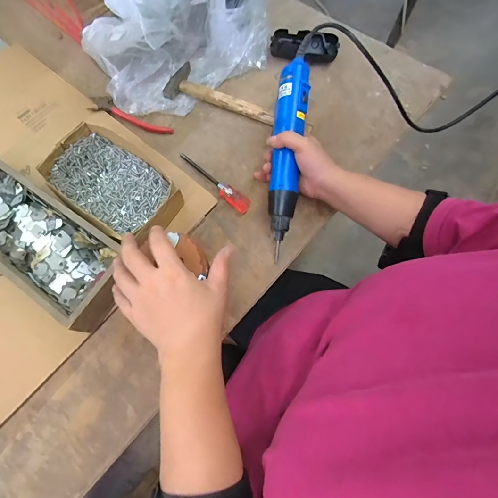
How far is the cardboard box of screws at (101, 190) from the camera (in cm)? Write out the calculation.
Edges: (64, 138), (164, 228)
Physical size ≈ 18.4 cm
Size in the image = √((164 - 64)² + (228 - 138)²) = 135 px
Focal length ≈ 320 px
Distance from the camera = focal length × physical size / size in the image = 320 × 18.4 / 135 = 43.6 cm
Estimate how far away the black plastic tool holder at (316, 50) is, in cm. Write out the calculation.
Edges: (270, 42), (338, 51)
Physical size ≈ 11.8 cm
Size in the image = √((338 - 270)² + (51 - 42)²) = 69 px
Distance from the camera = focal length × physical size / size in the image = 320 × 11.8 / 69 = 54.7 cm
